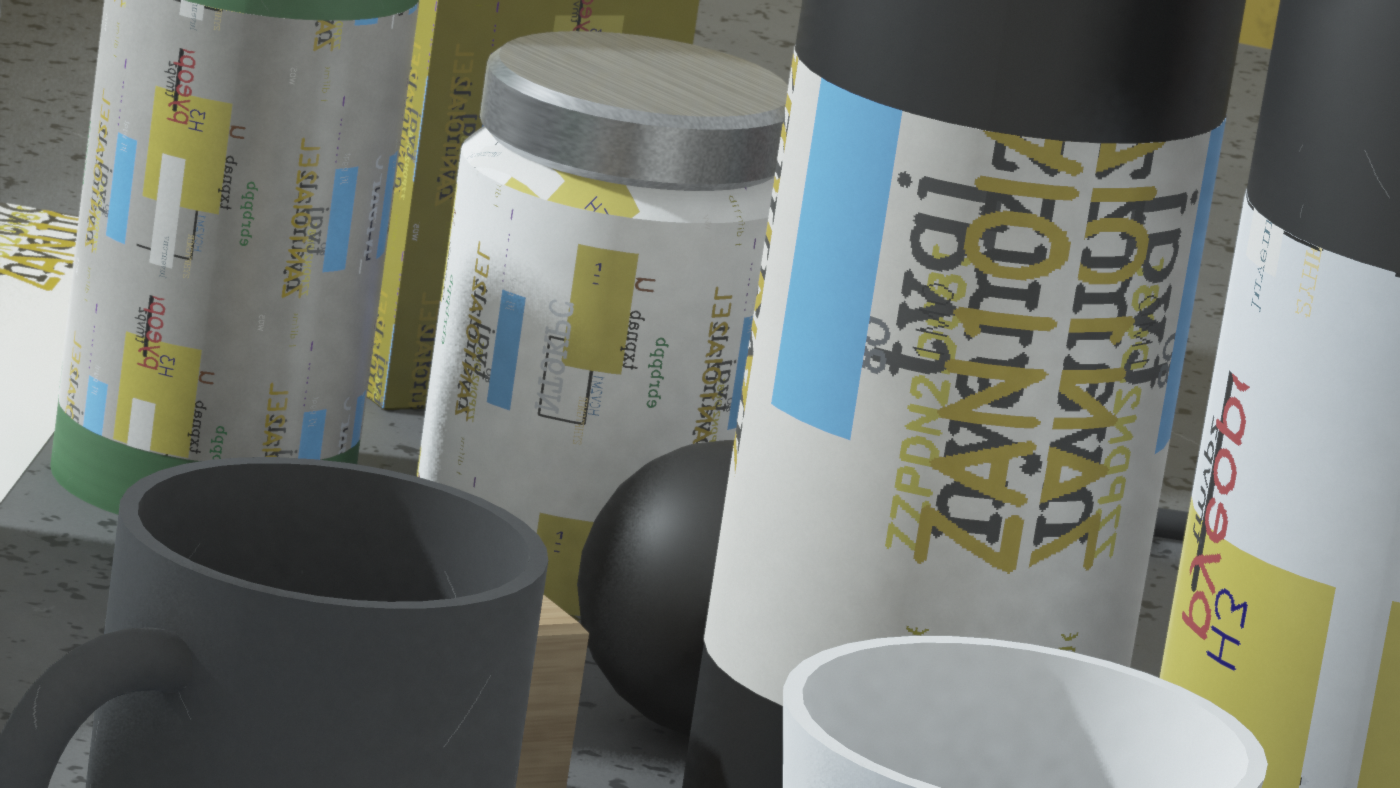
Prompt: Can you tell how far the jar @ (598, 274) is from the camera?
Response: The estimated depth of the jar @ (598, 274) from the camera is 119.4 cm.

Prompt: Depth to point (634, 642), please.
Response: Relative to the camera, point (634, 642) sits at a depth of 115.3 cm.

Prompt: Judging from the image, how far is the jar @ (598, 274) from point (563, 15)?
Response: The distance of the jar @ (598, 274) from point (563, 15) is about 14.5 cm.

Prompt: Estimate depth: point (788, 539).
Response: The distance from the camera to point (788, 539) is 107.9 cm.

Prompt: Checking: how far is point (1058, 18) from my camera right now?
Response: Point (1058, 18) has a depth from the camera of 103.9 cm.

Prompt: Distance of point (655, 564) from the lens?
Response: Point (655, 564) appears at a camera distance of 114.9 cm.

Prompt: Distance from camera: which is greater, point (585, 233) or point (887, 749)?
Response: Depth comparison of point (585, 233) and point (887, 749): the farther is point (585, 233).

